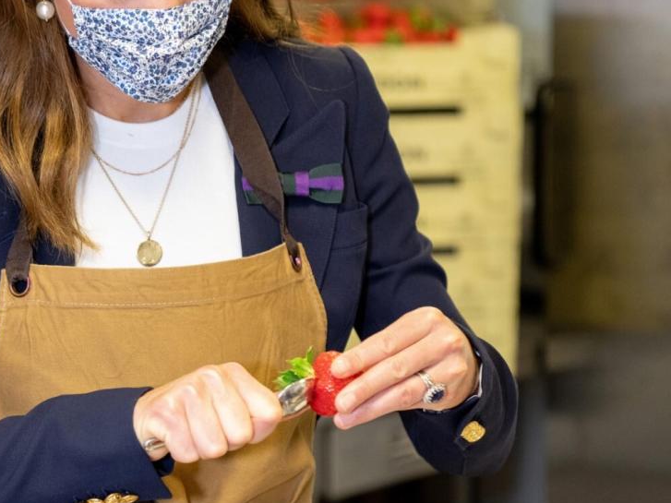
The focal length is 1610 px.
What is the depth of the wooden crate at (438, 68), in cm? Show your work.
Edge pixels: (357, 52), (519, 34)
Real span ~ 31.1 cm
Apparent span = sqrt((519 - 357)**2 + (52 - 34)**2) = 163 px
Distance = focal length * real span / apparent span = 1610 * 31.1 / 163 = 307.2 cm
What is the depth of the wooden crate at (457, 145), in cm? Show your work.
Edge pixels: (394, 141), (523, 135)
Real span ~ 24.8 cm
Apparent span = sqrt((523 - 394)**2 + (141 - 135)**2) = 129 px
Distance = focal length * real span / apparent span = 1610 * 24.8 / 129 = 309.5 cm
